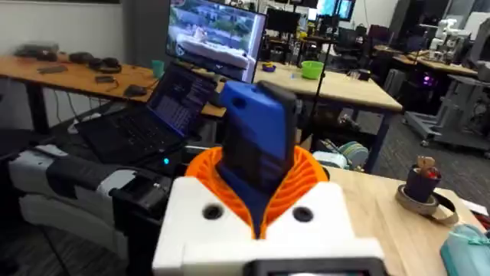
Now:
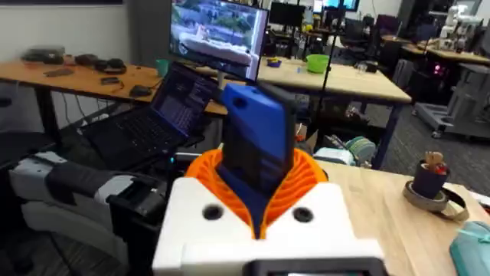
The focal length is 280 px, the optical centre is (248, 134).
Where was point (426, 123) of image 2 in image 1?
[415, 131]
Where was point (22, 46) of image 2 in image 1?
[15, 42]
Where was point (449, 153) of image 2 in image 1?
[438, 161]
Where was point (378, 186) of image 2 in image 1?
[371, 190]
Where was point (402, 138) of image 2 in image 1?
[392, 145]
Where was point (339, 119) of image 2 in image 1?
[332, 125]
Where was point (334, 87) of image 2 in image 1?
[328, 93]
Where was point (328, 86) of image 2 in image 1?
[321, 92]
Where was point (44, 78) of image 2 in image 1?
[37, 75]
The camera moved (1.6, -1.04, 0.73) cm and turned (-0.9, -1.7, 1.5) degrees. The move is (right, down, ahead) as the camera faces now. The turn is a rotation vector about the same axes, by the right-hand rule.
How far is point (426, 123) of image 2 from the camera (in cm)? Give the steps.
Match in image 1: (415, 131)
Lens distortion: small
Corrected for the turn = (415, 131) rotated by (0.9, 1.7, -1.5) degrees = (426, 122)
Parallax in y = 122 - 123 = -1 px, too small to triangulate
Depth ~ 399.4 cm
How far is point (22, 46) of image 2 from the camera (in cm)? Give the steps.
Match in image 1: (15, 42)
Lens distortion: small
Corrected for the turn = (15, 42) rotated by (0.9, 1.7, -1.5) degrees = (25, 45)
Parallax in x = 25 - 22 = 3 px, too small to triangulate
Depth ~ 204.3 cm
